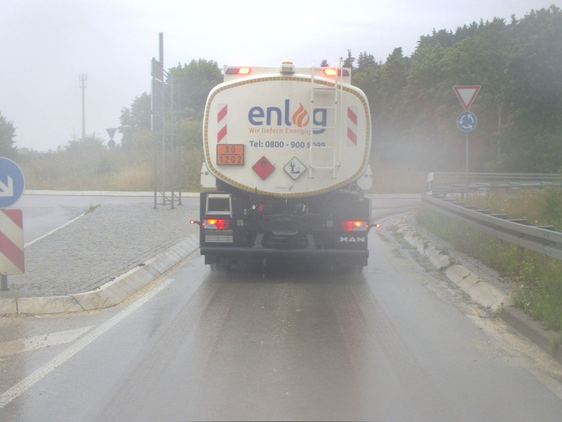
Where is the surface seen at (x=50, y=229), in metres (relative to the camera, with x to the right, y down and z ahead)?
(-2.65, 0.21, 13.80)

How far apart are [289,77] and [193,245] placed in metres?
3.76

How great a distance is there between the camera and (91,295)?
1378 cm

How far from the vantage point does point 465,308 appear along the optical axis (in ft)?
47.7

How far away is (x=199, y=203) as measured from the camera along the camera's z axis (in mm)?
16855

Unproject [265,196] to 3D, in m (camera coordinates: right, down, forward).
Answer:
(-0.22, -0.21, 16.96)

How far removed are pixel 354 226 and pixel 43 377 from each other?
16.2 feet

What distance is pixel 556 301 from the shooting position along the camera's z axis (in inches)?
488

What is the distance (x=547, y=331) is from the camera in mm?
11358

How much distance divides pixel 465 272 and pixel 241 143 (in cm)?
419

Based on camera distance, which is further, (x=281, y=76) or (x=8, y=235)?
(x=281, y=76)

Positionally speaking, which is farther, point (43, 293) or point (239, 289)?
point (239, 289)

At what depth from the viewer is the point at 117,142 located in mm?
13920

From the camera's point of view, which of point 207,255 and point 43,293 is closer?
point 43,293

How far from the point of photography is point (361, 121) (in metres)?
16.9

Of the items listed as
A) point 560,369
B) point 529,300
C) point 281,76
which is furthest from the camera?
point 281,76

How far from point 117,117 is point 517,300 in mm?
5054

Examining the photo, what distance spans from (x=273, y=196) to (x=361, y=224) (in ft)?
4.35

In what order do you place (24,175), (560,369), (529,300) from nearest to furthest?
(560,369) → (529,300) → (24,175)

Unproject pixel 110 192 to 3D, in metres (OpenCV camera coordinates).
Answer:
(-1.98, -0.21, 13.94)

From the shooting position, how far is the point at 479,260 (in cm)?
2003

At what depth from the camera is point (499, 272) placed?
1784 centimetres

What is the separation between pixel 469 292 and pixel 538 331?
16.4 feet
